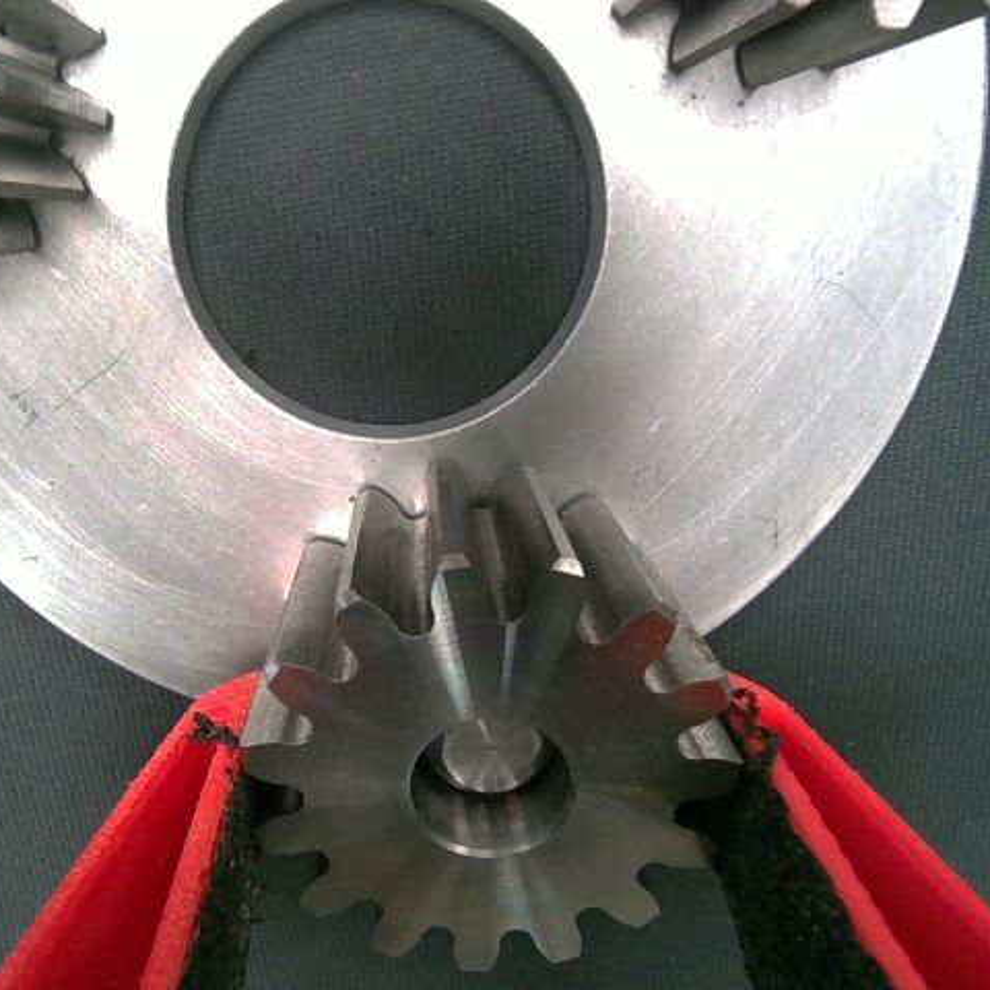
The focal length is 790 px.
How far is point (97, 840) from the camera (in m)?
0.068
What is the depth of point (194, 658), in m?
0.108
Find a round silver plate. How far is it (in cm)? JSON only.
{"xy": [724, 382], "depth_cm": 9.5}
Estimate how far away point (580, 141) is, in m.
0.087
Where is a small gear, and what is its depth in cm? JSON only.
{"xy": [491, 700], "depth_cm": 7.3}
